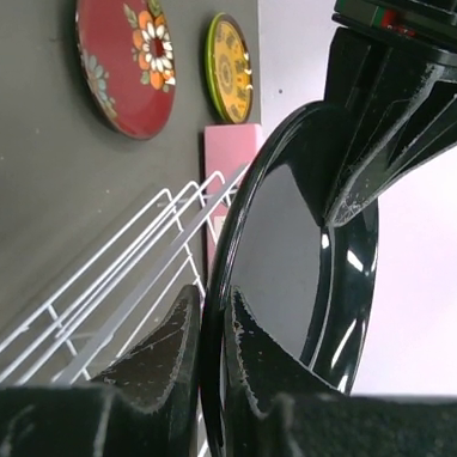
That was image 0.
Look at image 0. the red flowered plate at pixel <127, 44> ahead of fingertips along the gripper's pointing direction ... 33.2 cm
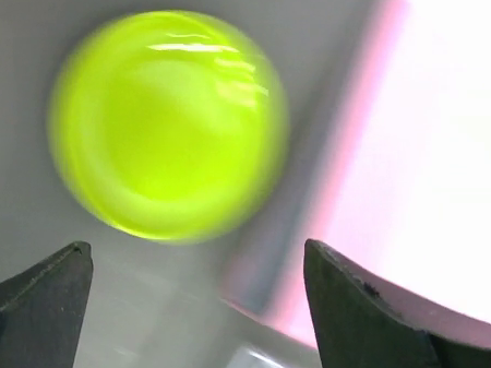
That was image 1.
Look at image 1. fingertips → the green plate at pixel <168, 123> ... 15.8 cm
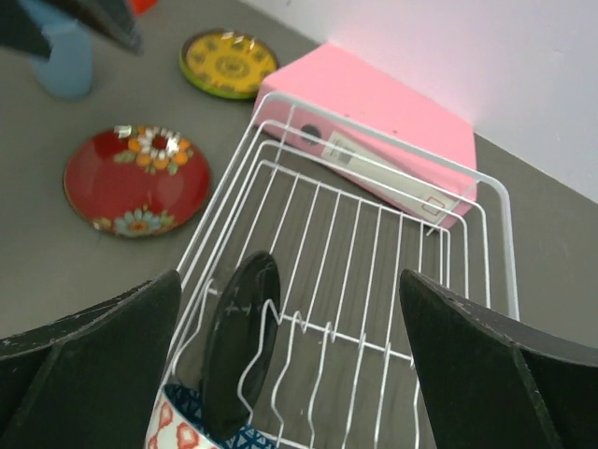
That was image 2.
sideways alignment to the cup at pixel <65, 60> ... 26.8 cm to the left
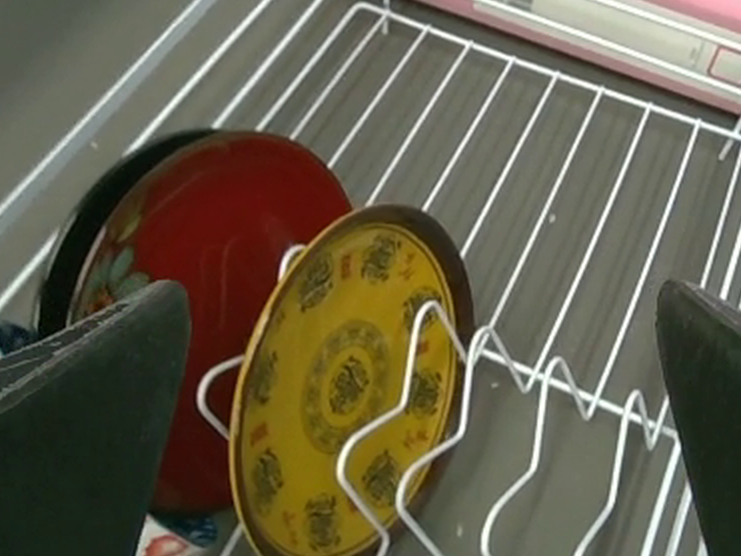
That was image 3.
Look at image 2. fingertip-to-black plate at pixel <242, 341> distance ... 15.2 cm
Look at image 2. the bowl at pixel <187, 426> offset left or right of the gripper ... 6.3 cm to the left
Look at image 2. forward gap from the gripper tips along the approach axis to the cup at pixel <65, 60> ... 34.2 cm
